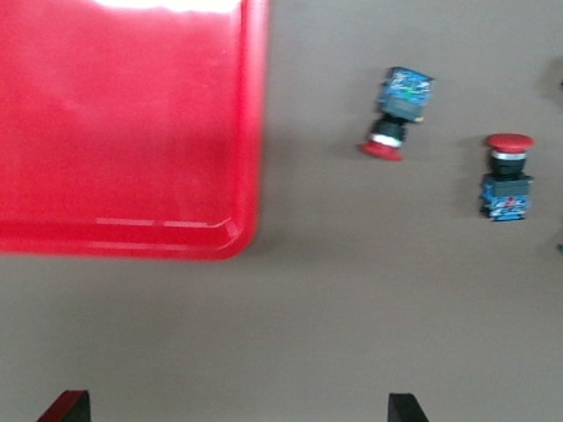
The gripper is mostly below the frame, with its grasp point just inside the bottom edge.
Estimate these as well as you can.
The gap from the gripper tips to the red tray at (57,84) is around 37 centimetres.
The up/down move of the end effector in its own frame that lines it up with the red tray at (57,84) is 15 centimetres up.
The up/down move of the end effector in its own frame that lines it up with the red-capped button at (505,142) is 10 centimetres up.
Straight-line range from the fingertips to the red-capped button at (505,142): 38 centimetres.
